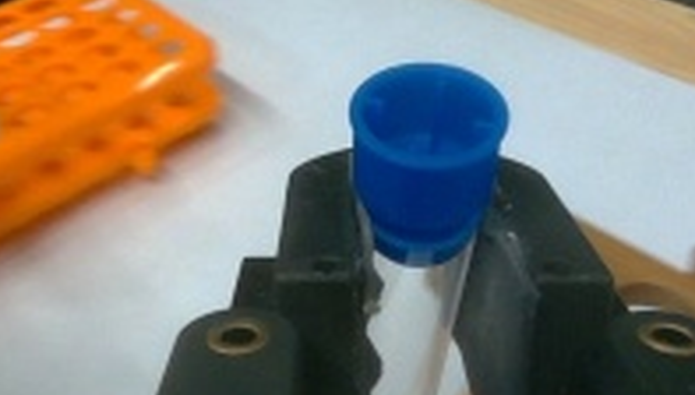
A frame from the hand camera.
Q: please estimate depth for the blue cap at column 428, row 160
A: 6.9 centimeters, roughly.
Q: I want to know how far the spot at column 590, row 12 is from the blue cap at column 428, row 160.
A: 43.3 centimeters
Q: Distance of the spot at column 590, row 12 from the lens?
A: Estimated at 46.4 centimeters.
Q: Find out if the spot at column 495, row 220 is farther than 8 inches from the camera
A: No.
